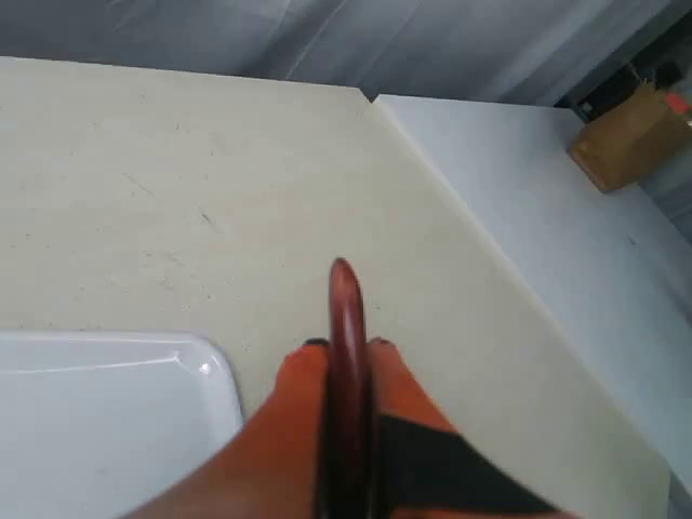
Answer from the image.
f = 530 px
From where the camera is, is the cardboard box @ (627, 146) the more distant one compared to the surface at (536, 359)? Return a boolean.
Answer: True
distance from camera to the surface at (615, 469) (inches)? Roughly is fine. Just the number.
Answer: 23
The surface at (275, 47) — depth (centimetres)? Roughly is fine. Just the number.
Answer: 74
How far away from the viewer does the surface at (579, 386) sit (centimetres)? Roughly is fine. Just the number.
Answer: 66
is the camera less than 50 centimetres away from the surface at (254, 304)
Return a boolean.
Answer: True
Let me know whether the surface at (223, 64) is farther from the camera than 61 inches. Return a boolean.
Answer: False
